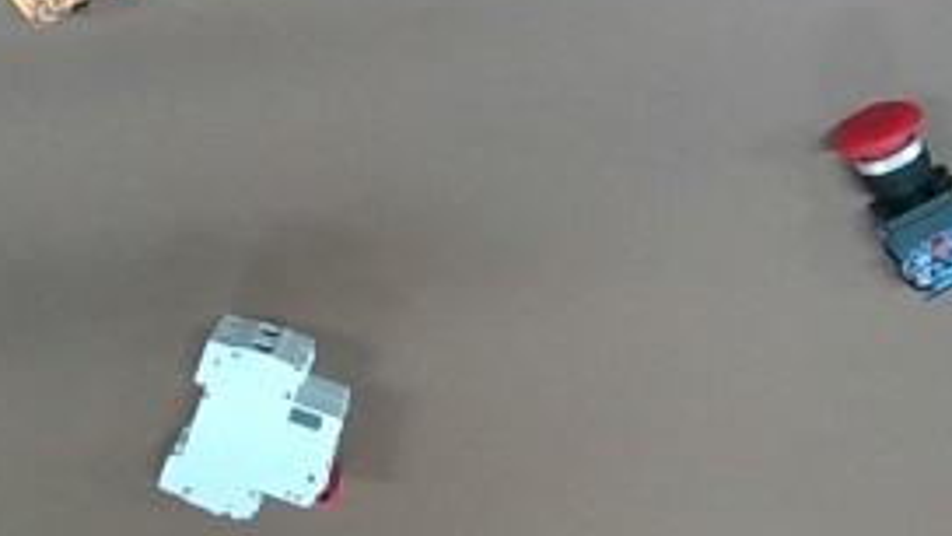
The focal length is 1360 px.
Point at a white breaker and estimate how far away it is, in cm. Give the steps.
Pixel: (260, 443)
Opposite edges: (234, 516), (297, 334)
Size in pixels = sqrt((297 - 234)^2 + (516 - 334)^2) = 193 px
Real size: about 8.2 cm
Depth = focal length * real size / size in pixels = 1360 * 8.2 / 193 = 57.8 cm
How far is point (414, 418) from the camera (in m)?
0.614
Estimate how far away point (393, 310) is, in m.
0.604
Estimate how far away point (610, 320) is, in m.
0.603
